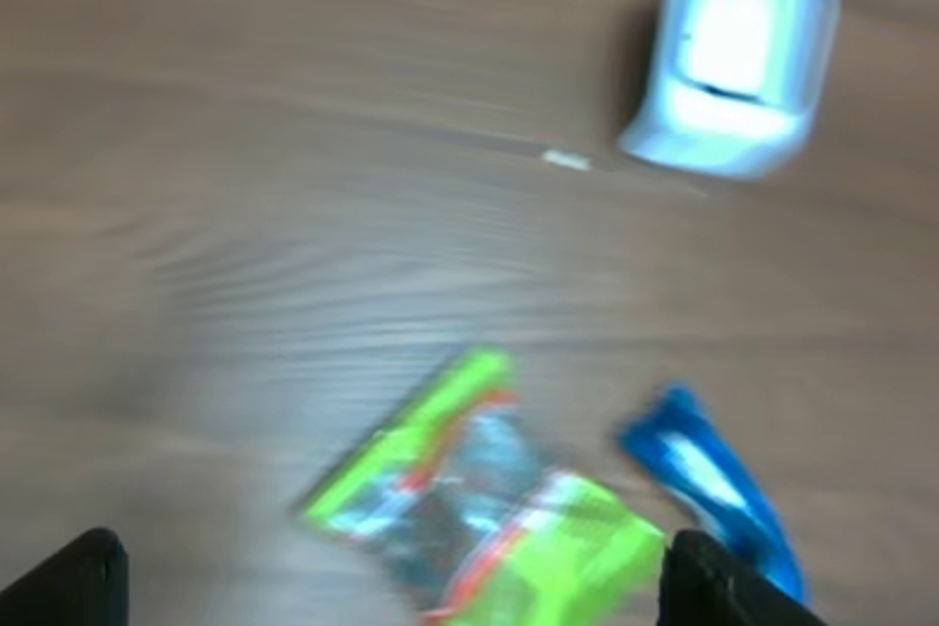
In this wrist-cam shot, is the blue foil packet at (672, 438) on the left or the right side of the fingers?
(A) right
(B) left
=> (A) right
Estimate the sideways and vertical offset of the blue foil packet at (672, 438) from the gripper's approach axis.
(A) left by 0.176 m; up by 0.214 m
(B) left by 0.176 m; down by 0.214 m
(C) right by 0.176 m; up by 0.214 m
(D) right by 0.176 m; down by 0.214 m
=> (D) right by 0.176 m; down by 0.214 m
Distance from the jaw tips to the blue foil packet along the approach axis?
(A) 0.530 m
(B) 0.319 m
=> (B) 0.319 m
